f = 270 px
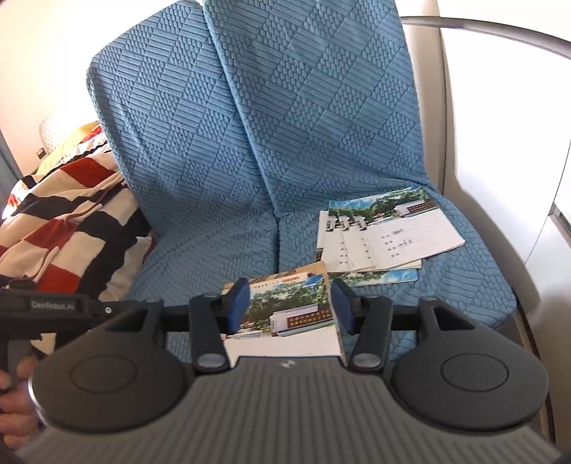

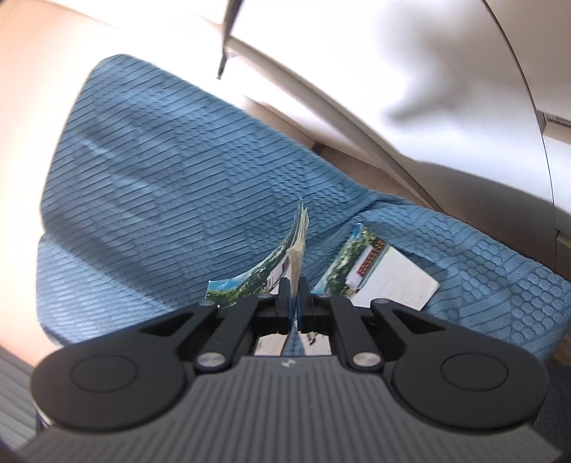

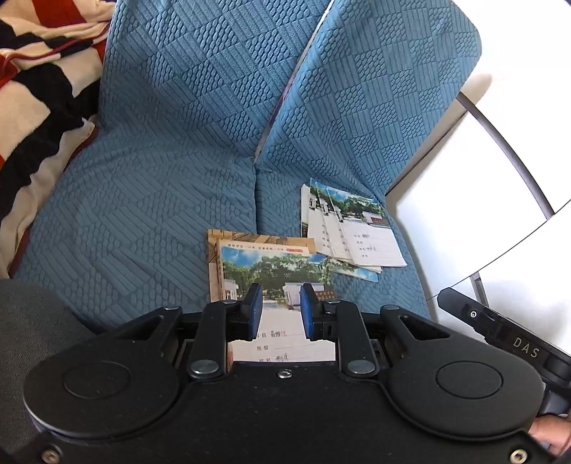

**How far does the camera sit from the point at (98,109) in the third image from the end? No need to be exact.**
46 cm

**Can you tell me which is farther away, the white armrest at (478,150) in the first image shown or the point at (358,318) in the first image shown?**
the white armrest at (478,150) in the first image shown

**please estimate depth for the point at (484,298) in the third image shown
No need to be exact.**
45 cm

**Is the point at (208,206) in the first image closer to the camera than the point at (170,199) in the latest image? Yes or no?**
no

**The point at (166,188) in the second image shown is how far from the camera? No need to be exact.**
36 cm

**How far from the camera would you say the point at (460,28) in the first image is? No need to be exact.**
31 cm

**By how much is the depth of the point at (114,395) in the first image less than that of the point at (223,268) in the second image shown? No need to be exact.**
38 cm

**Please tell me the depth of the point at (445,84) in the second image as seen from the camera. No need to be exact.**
18 cm

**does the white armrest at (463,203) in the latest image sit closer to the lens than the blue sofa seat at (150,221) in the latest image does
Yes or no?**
no

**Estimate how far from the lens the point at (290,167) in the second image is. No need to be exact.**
39 cm

